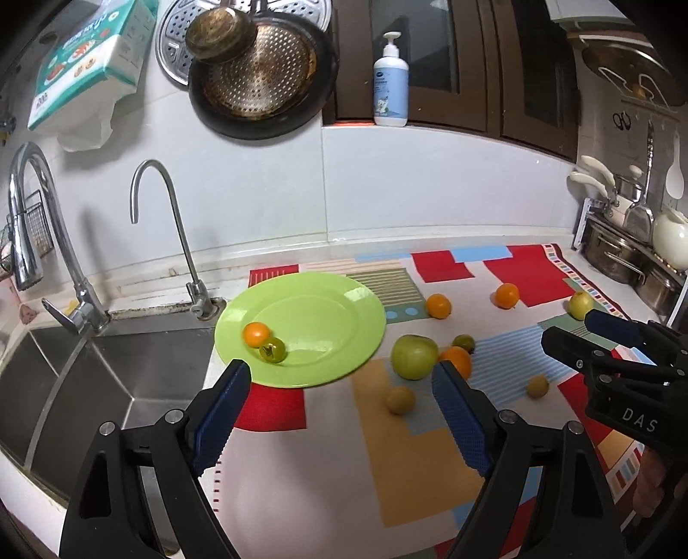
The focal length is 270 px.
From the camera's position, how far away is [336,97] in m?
0.388

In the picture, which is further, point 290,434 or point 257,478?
point 290,434

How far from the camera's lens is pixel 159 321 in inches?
15.23

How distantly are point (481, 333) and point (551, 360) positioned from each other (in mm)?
112

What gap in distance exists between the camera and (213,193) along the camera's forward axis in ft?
1.273

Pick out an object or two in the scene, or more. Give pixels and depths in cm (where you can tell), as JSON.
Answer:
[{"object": "green plate", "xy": [326, 318], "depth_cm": 35.2}, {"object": "steel sink", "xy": [78, 378]}]

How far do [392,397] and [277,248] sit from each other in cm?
33.3

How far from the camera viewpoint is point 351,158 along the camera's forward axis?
0.396 meters

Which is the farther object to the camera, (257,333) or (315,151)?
(315,151)

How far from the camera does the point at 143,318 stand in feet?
1.283

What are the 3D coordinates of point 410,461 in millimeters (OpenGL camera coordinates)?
(60, -146, -190)

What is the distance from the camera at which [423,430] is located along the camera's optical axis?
0.215m

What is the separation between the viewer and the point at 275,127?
0.331 m

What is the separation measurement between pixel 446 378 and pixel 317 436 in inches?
6.56

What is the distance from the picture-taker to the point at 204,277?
451 mm

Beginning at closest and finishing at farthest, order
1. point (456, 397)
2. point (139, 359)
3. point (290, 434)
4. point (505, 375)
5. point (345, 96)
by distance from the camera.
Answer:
point (456, 397) < point (290, 434) < point (505, 375) < point (139, 359) < point (345, 96)

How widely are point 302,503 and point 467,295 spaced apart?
0.370 m

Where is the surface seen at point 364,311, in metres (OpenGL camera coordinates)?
(0.031, -0.025, -0.349)
